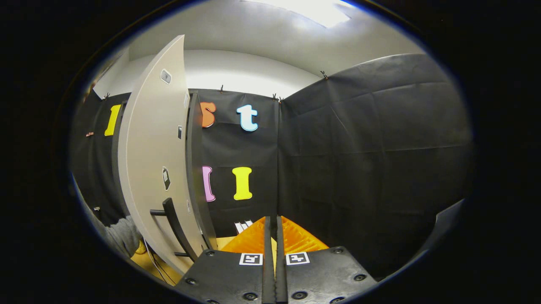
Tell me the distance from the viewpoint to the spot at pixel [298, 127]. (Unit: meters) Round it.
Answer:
0.98
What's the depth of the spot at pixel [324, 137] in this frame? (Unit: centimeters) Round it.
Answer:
75
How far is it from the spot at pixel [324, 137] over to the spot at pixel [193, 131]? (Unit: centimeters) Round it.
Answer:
68
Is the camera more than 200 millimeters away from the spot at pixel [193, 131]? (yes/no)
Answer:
yes
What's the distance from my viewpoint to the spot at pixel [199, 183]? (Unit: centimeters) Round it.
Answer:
49
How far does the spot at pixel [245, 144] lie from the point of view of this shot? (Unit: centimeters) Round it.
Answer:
102
